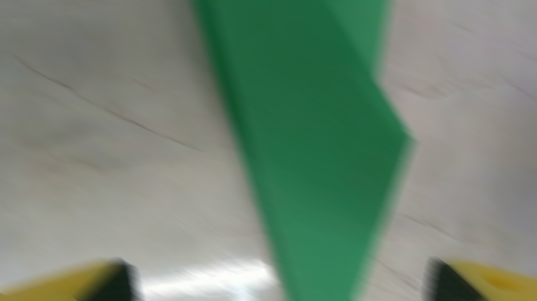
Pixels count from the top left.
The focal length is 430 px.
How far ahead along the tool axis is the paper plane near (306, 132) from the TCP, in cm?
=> ~8.0 cm
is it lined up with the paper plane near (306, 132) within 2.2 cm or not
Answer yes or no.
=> yes
